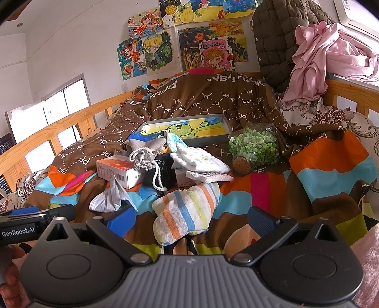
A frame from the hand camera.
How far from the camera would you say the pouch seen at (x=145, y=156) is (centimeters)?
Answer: 37.9 centimeters.
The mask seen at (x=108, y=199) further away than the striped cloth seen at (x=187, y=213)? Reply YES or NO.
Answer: YES.
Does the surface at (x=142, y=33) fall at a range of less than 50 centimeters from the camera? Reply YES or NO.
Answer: NO.
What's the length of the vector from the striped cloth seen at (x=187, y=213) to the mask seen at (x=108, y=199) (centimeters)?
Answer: 16.2 centimeters.
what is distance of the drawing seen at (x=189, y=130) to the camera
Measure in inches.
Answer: 27.5 inches.
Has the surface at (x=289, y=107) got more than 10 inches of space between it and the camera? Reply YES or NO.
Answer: YES.
